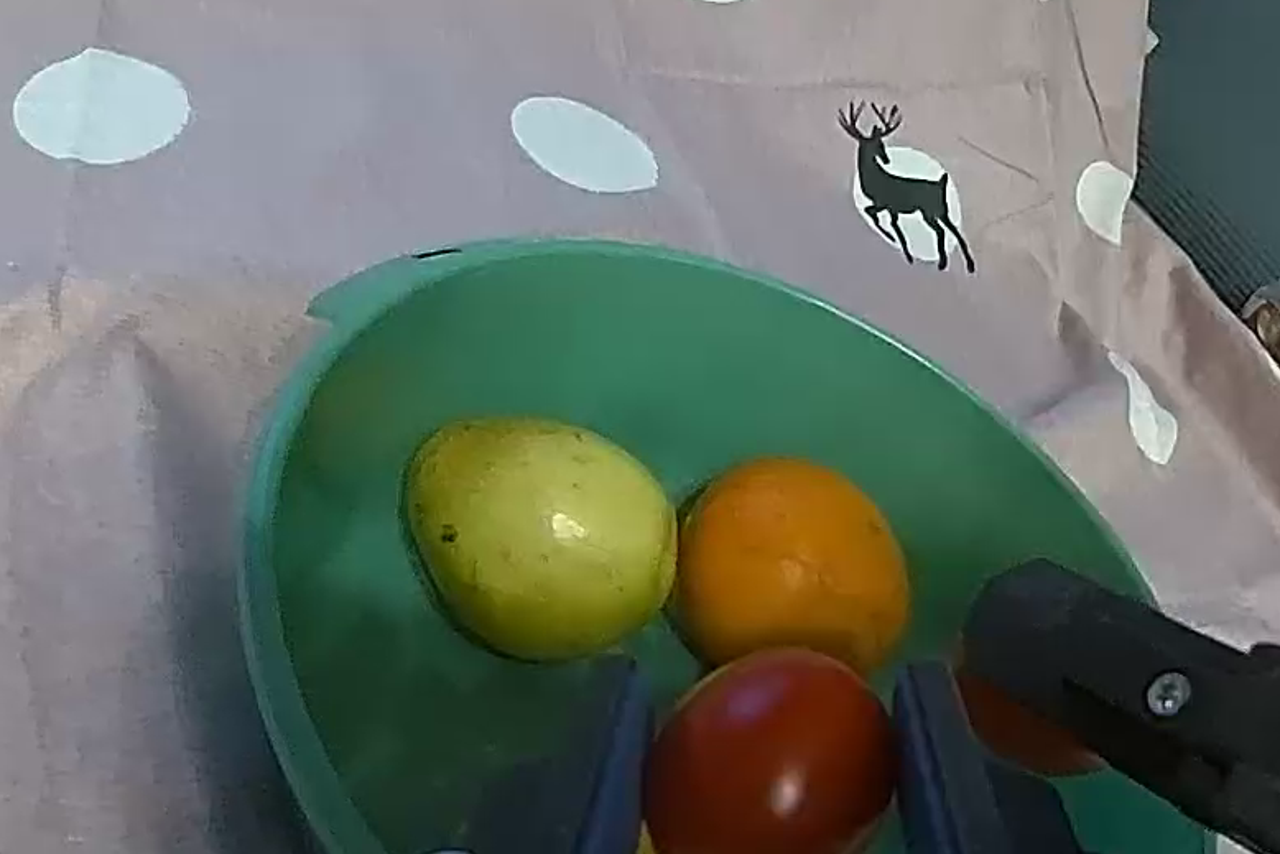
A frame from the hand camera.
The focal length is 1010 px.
**Question:** Exchanging the yellow fruit at <540, 537> with the red tomato at <769, 774>, does the red tomato at <769, 774> travel toward the image's right or left side?
**Answer:** left

**Question:** If you need the shorter item, which of the yellow fruit at <540, 537> or the red tomato at <769, 774> should you not choose?
**Answer:** the yellow fruit

**Question:** If a vertical line is drawn on the image halfway between the red tomato at <769, 774> and the yellow fruit at <540, 537>, is the red tomato at <769, 774> to its left or right?
**Answer:** right

**Question:** After setting the jaws for the yellow fruit at <540, 537> and then reaching for the red tomato at <769, 774>, is the jaw gap too narrow or too wide?
**Answer:** too wide

**Question:** If you slide a sheet of paper up over the printed photo from its bottom edge, which of the red tomato at <769, 774> or the yellow fruit at <540, 537> gets hidden first?
**Answer:** the red tomato

**Question:** With a depth crop keeping only points farther than some threshold, which of the yellow fruit at <540, 537> or the red tomato at <769, 774> could be kept while the other is removed?
**Answer:** the yellow fruit

